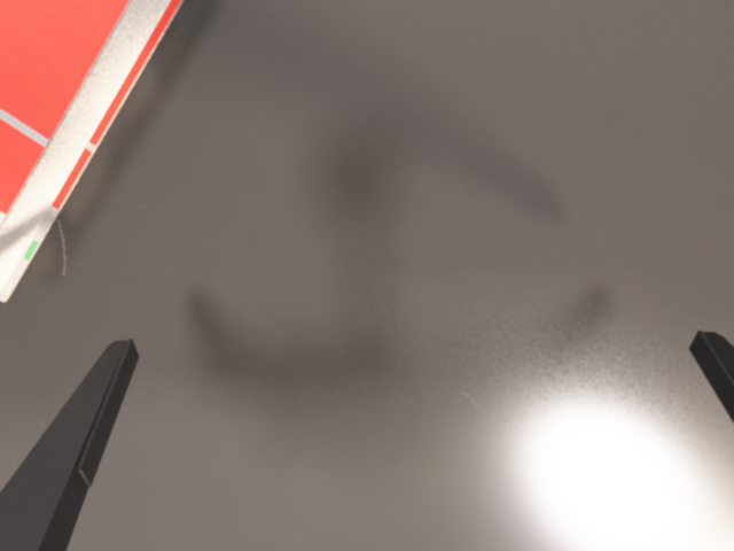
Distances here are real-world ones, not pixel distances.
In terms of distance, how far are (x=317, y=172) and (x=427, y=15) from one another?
0.036 meters

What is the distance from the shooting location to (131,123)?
0.354ft

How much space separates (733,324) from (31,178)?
13.6 centimetres

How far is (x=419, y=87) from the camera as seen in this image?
108mm

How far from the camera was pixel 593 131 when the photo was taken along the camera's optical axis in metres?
0.109

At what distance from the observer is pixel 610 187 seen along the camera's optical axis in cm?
11.1

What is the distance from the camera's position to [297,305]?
0.375 feet

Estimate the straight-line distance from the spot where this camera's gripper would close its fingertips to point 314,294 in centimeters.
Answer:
2.7

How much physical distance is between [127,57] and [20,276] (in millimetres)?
48

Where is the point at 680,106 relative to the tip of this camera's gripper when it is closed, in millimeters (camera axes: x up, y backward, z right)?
(44, -13, 52)

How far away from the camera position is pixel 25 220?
0.340ft

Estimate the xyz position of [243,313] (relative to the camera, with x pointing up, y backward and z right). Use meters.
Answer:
(-0.008, -0.114, -0.025)

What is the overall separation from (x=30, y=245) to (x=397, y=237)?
0.235ft

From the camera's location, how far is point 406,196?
11.1cm

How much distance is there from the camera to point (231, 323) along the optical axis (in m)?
0.115

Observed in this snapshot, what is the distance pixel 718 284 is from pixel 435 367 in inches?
2.35

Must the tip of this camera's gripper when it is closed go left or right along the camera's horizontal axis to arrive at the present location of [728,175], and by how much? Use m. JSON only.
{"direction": "right", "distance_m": 0.063}

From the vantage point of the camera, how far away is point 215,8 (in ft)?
0.343

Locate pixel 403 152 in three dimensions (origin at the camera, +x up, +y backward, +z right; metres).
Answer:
(0.024, -0.109, 0.007)

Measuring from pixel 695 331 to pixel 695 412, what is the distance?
18 mm

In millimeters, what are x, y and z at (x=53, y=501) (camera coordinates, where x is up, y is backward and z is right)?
(-28, -71, -39)
